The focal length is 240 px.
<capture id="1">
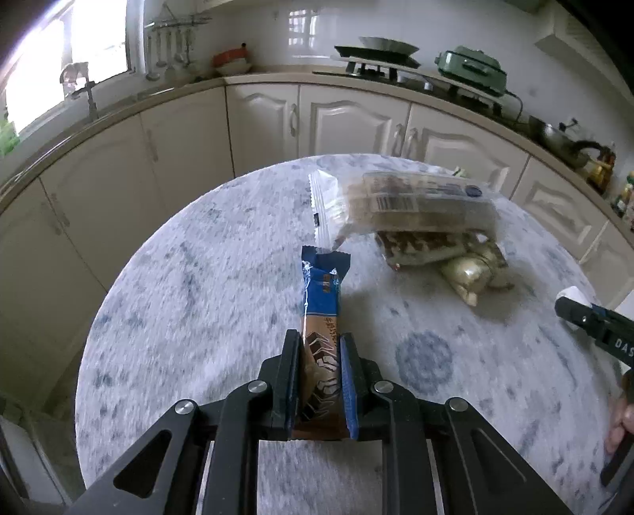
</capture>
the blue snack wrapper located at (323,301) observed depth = 13.0 centimeters
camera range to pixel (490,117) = 51.5 centimeters
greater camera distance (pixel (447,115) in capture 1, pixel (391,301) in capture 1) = Pixel (447,115) in capture 1
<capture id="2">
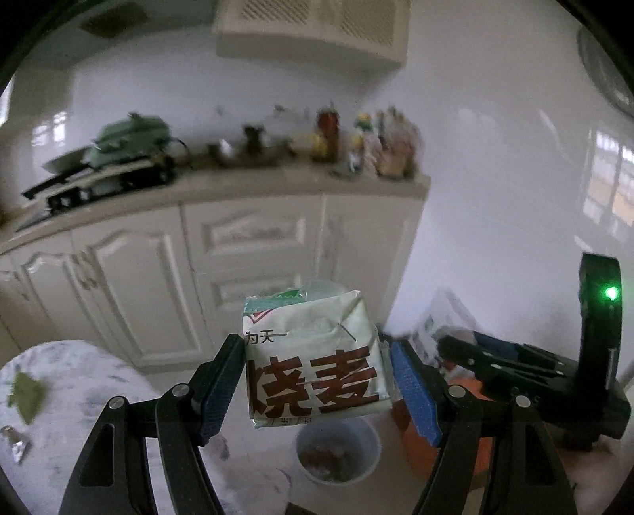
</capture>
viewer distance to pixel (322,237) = 81.0 centimeters
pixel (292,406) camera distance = 10.8 centimeters
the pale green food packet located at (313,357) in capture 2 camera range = 11.9 centimeters
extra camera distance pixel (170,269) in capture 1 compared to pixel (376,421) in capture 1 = 10.4 centimeters
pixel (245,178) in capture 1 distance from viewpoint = 26.9 centimeters
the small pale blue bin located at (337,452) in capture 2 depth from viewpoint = 71.2 centimeters
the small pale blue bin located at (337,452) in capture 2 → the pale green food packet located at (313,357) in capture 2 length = 80.3 centimeters
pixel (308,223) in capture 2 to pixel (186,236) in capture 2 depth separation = 12.6 centimeters
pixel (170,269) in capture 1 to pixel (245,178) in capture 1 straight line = 14.9 centimeters
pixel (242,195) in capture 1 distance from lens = 24.5 centimeters
